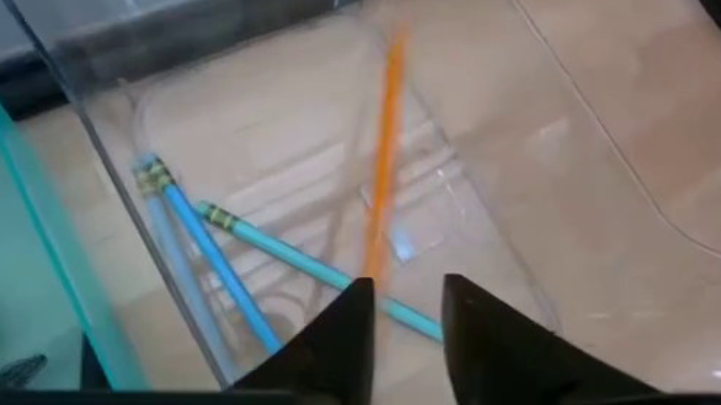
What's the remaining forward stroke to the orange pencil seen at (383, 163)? Roughly 15.0 cm
